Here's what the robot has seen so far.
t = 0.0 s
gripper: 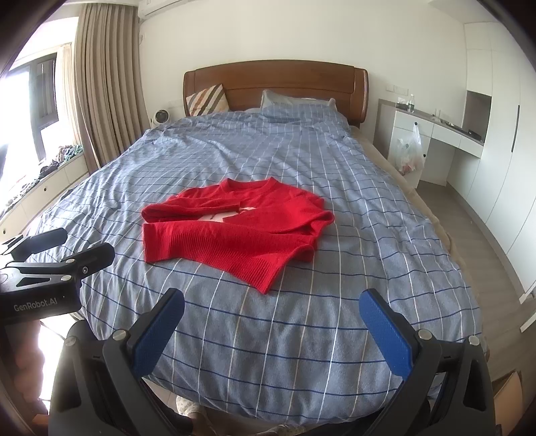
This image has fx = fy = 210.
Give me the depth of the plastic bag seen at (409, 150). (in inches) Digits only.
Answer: 53.6
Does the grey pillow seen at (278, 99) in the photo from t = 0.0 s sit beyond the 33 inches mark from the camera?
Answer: yes
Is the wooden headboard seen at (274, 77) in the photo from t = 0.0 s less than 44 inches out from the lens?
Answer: no
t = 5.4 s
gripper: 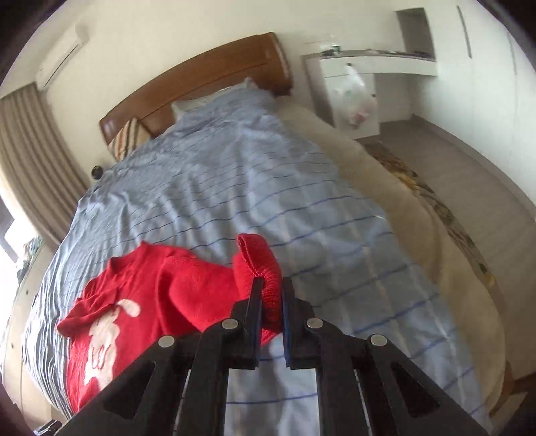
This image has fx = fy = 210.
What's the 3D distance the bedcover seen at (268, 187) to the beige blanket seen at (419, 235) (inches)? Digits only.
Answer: 11.3
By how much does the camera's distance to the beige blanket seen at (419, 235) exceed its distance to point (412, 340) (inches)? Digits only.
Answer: 4.9
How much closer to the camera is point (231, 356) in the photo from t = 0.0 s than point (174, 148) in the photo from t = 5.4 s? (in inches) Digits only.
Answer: 29.5
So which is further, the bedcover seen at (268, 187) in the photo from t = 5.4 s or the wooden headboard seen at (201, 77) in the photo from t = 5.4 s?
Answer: wooden headboard
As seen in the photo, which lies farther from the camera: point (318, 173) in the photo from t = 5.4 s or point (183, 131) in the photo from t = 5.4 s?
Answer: point (183, 131) in the photo from t = 5.4 s
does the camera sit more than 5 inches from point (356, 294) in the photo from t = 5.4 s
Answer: yes
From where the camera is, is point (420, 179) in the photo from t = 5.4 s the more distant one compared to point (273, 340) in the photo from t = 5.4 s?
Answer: yes
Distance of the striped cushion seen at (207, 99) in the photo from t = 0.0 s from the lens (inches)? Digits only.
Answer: 64.0
